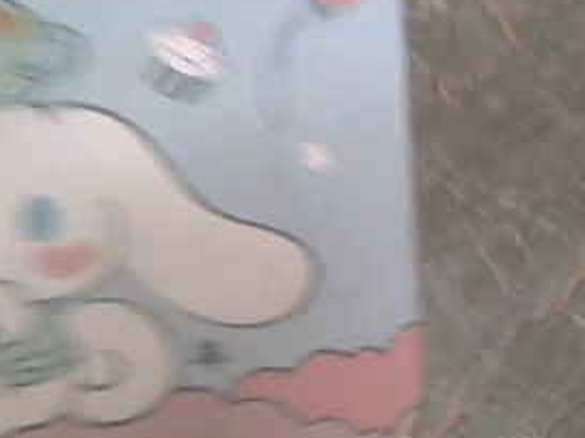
**Question:** Less than 30 centimeters from the camera: is that where the surface at 283,35 is?
a. No
b. Yes
**Answer:** b.

**Question:** What distance separates the surface at 147,426 from the surface at 376,406?
a. 14.6 centimeters
b. 4.0 centimeters
c. 27.9 centimeters
d. 7.6 centimeters
**Answer:** b.

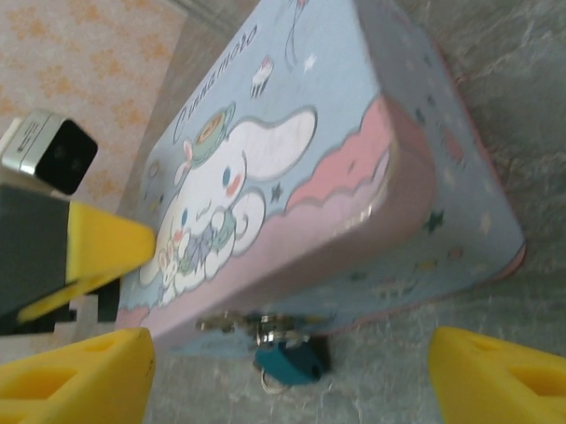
**Question:** Less than 5 centimeters from the camera: is that where the pastel cartoon tin at pixel 295,165 is?
a. Yes
b. No
**Answer:** b.

**Question:** What distance separates the small teal padlock at pixel 288,360 from the surface at 242,77?
a. 5.8 centimeters
b. 11.9 centimeters
**Answer:** b.

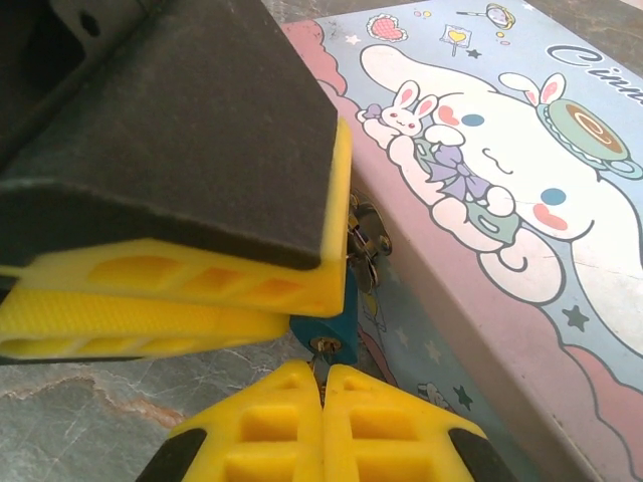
**Question:** Less than 5 centimeters from the camera: is that where the key at pixel 323,347 is?
a. No
b. Yes
**Answer:** a.

**Question:** What distance separates the key at pixel 323,347 from the surface at 6,317?
a. 14.9 centimeters
b. 3.3 centimeters
c. 7.0 centimeters
**Answer:** c.

